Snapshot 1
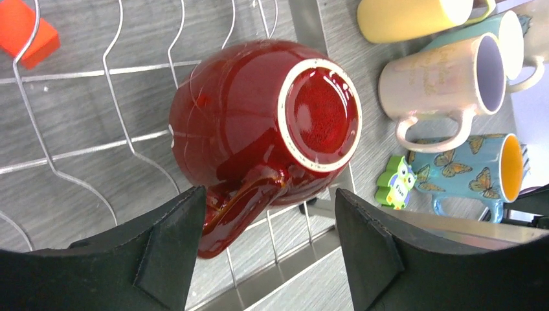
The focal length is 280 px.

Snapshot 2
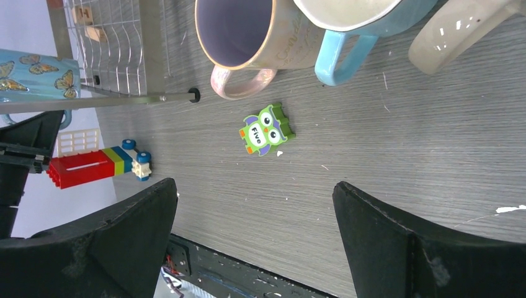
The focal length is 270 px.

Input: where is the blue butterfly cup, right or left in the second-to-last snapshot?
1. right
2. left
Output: 1
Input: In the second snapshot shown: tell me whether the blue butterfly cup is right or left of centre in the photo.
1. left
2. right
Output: 1
